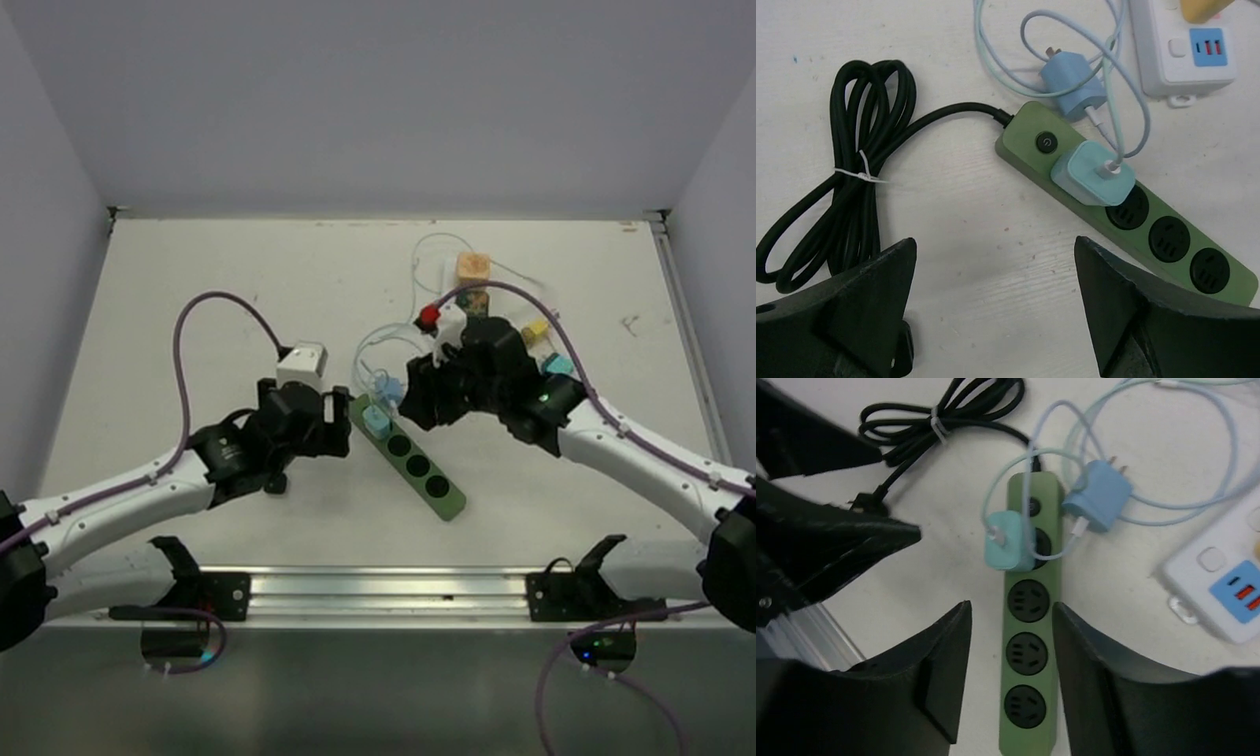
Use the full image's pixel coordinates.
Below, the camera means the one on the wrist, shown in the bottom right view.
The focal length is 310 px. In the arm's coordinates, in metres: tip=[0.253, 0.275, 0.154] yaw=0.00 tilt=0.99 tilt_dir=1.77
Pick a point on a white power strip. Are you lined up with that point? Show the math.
White power strip: pixel (1227, 590)
Where the gripper would land, going straight down: (1057, 604)
Error right in the image ≈ 0.127 m
Error up in the image ≈ 0.011 m
Image right, in the arm's axes = (cos(yaw), sin(yaw)) = (cos(0.00), sin(0.00)) = (1.000, 0.000)
Image up, in the arm's axes = (-sin(yaw), cos(yaw)) = (0.000, 1.000)
Move = error right * image right + error up * image up = 0.127 * (1.000, 0.000) + 0.011 * (0.000, 1.000) = (0.127, 0.011) m
Goal = tip + move = (0.253, 0.275) + (0.127, 0.011) = (0.380, 0.286) m
Distance to move = sqrt(0.127^2 + 0.011^2) = 0.127 m
Lined up (within 0.02 m)? 0.127 >= 0.02, so no
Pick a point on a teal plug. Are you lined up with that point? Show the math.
Teal plug: pixel (1006, 542)
Where the gripper would land, going straight down: (1057, 604)
Error right in the image ≈ -0.023 m
Error up in the image ≈ 0.045 m
Image right, in the arm's axes = (cos(yaw), sin(yaw)) = (cos(0.00), sin(0.00)) = (1.000, 0.000)
Image up, in the arm's axes = (-sin(yaw), cos(yaw)) = (0.000, 1.000)
Move = error right * image right + error up * image up = -0.023 * (1.000, 0.000) + 0.045 * (0.000, 1.000) = (-0.023, 0.045) m
Goal = tip + move = (0.253, 0.275) + (-0.023, 0.045) = (0.230, 0.320) m
Distance to move = sqrt((-0.023)^2 + 0.045^2) = 0.051 m
Lined up (within 0.02 m)? 0.051 >= 0.02, so no
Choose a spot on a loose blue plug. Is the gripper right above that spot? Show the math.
Loose blue plug: pixel (1099, 496)
Where the gripper would land, going straight down: (1057, 604)
Error right in the image ≈ 0.040 m
Error up in the image ≈ 0.084 m
Image right, in the arm's axes = (cos(yaw), sin(yaw)) = (cos(0.00), sin(0.00)) = (1.000, 0.000)
Image up, in the arm's axes = (-sin(yaw), cos(yaw)) = (0.000, 1.000)
Move = error right * image right + error up * image up = 0.040 * (1.000, 0.000) + 0.084 * (0.000, 1.000) = (0.040, 0.084) m
Goal = tip + move = (0.253, 0.275) + (0.040, 0.084) = (0.293, 0.359) m
Distance to move = sqrt(0.040^2 + 0.084^2) = 0.093 m
Lined up (within 0.02 m)? 0.093 >= 0.02, so no
